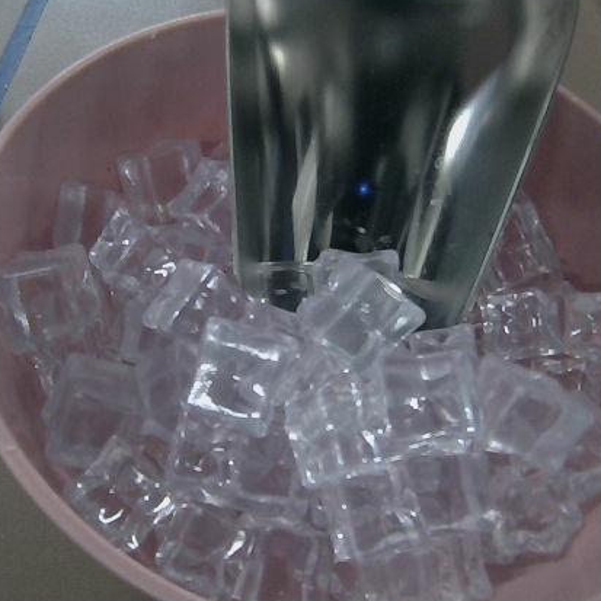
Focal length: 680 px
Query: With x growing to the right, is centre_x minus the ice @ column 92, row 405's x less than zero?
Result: no
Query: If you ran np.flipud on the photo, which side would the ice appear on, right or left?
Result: left
